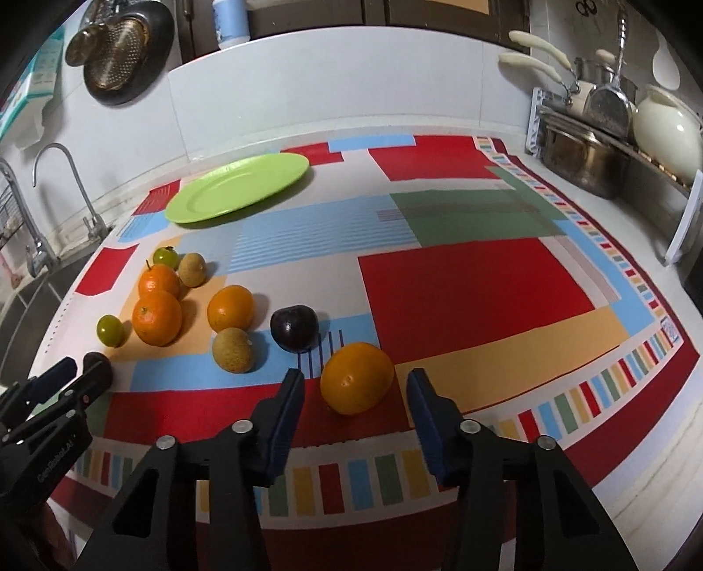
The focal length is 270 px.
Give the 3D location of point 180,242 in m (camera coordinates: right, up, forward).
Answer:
(-0.205, 0.070, 0.263)

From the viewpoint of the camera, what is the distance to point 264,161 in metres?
0.383

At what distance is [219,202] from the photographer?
31.5 centimetres

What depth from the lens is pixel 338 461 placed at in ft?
0.369

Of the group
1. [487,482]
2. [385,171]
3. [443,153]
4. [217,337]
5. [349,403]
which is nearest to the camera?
[487,482]

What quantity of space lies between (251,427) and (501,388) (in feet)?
0.418

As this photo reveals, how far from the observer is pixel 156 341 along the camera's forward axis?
0.492ft

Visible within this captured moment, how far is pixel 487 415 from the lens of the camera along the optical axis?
120mm

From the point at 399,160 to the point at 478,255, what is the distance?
0.245 metres

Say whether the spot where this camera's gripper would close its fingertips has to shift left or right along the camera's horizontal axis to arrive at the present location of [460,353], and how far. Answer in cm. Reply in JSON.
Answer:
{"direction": "right", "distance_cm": 6.0}

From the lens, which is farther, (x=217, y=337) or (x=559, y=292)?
(x=559, y=292)

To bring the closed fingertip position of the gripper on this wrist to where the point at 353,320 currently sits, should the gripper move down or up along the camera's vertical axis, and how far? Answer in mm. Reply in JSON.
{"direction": "up", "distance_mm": 25}

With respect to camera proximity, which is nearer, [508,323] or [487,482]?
[487,482]

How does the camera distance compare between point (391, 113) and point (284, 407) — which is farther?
point (391, 113)

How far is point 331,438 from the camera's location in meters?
0.121

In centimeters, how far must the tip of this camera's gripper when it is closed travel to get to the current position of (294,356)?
4.6

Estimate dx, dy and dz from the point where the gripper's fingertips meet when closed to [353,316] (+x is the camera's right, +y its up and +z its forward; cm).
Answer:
(-0.3, 2.7, 4.4)

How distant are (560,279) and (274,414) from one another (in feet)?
0.771

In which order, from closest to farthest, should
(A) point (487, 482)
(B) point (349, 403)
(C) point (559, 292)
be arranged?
(A) point (487, 482), (B) point (349, 403), (C) point (559, 292)

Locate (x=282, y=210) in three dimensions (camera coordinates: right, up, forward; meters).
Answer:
(-0.081, 0.101, 0.281)

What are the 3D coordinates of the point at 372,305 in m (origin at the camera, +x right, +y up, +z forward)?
(0.011, -0.002, 0.178)

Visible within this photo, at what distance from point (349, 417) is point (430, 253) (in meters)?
0.144

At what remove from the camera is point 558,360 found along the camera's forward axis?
0.135 meters

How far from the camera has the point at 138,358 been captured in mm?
156

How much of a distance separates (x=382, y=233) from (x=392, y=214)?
3.7 cm

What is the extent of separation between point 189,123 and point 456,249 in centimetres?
49.9

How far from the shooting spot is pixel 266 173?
14.14 inches
